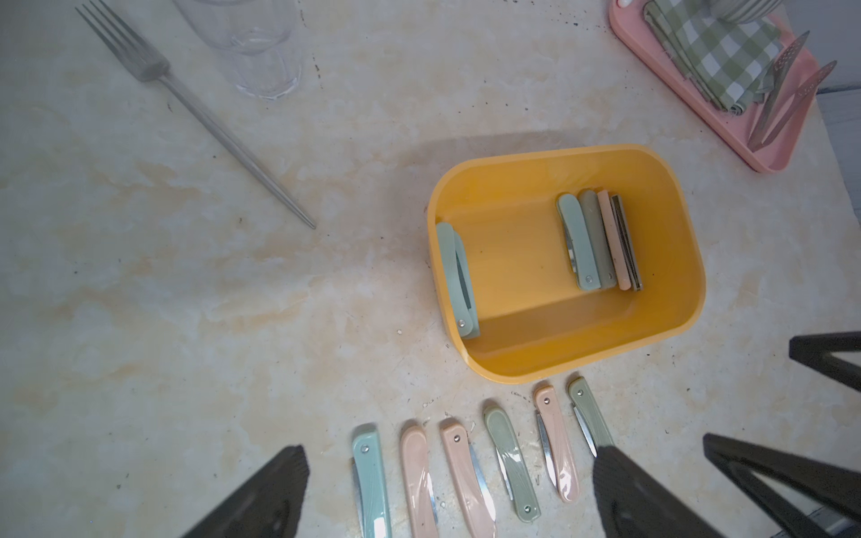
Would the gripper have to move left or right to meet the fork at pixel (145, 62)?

left

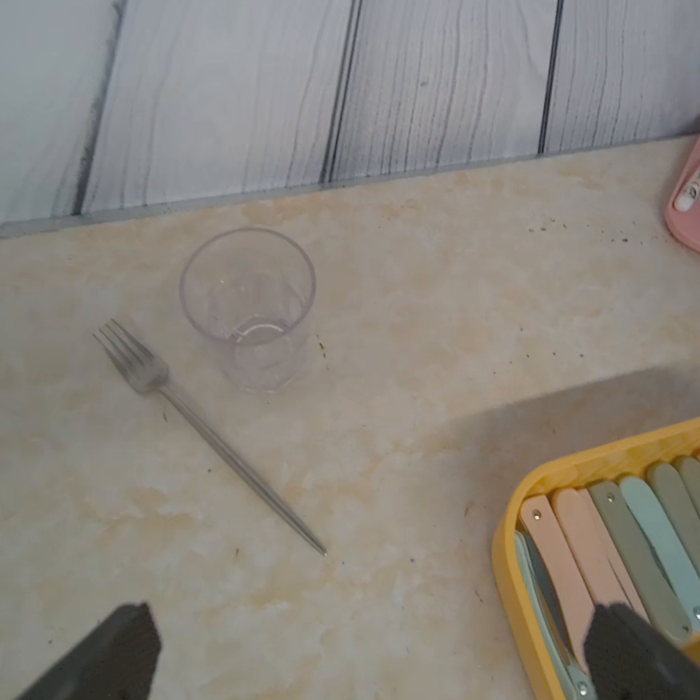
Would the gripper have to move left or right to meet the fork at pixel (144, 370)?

left

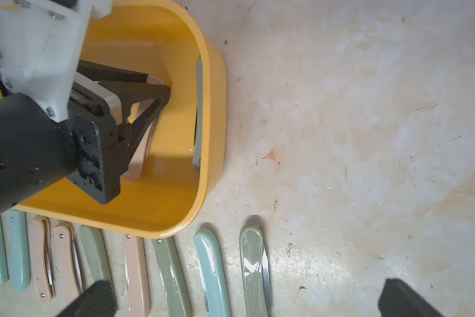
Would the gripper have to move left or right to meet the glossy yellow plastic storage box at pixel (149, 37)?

left

